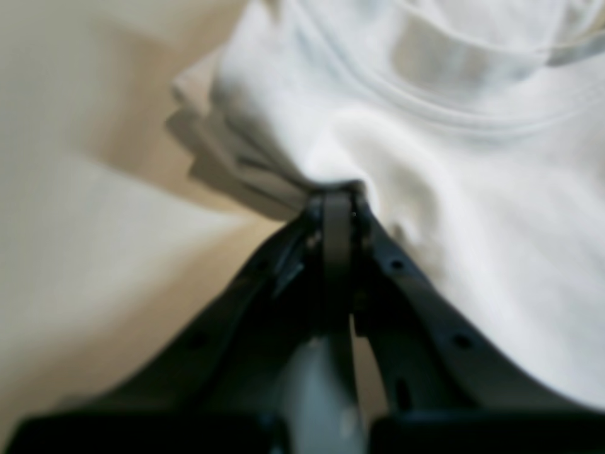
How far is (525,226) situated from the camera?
0.143 metres

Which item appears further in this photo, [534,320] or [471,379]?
[534,320]

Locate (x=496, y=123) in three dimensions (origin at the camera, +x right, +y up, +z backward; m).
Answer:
(0.088, 0.047, -0.148)

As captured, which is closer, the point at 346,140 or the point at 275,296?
the point at 275,296

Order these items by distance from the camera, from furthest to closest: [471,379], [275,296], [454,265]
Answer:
[454,265]
[275,296]
[471,379]

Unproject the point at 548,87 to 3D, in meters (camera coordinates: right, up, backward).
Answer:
(0.122, 0.069, -0.159)

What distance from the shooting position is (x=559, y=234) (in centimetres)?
14.3

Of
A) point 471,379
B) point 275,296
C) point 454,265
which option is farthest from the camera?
point 454,265

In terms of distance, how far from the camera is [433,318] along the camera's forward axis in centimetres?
6.5

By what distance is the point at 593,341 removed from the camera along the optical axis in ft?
0.459

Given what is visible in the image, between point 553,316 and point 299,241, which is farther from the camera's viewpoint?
point 553,316

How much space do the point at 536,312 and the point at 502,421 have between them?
131 mm

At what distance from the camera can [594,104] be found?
0.530 ft

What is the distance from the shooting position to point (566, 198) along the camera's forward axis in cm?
14.8

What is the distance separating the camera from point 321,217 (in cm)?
10.7

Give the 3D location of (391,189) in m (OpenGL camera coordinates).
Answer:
(0.036, 0.015, -0.136)

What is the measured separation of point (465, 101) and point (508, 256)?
7.2cm

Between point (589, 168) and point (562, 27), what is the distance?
80 mm

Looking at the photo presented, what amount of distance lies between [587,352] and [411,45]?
0.156 m

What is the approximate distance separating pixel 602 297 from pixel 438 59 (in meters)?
0.131

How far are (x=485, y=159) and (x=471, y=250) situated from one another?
4.4 cm

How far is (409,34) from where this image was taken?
145mm

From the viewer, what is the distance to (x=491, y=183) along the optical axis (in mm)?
146
